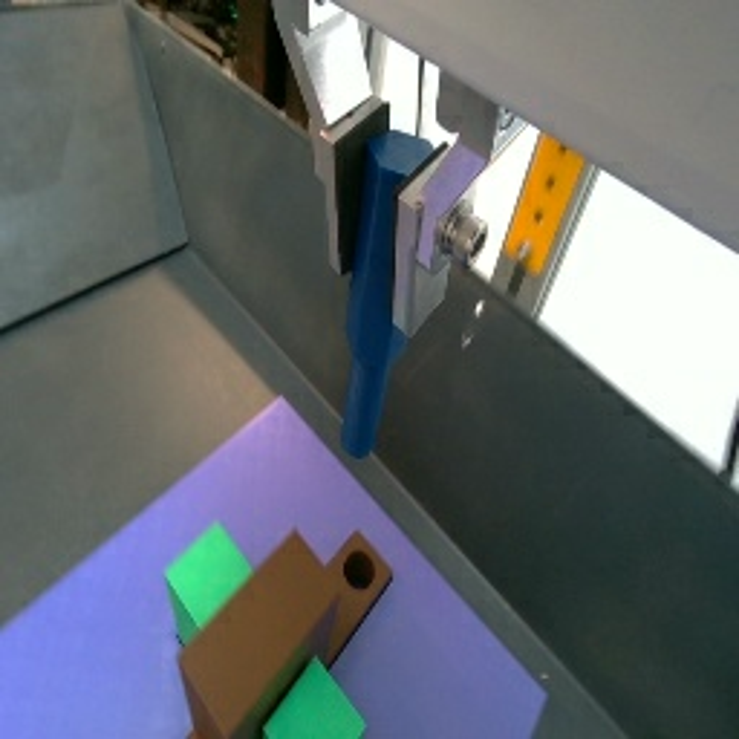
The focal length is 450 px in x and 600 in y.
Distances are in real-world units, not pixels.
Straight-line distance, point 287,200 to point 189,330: 138 millimetres.
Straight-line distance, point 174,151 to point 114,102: 67 millimetres.
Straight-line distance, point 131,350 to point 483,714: 363 millimetres.
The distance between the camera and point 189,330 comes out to 442 millimetres.
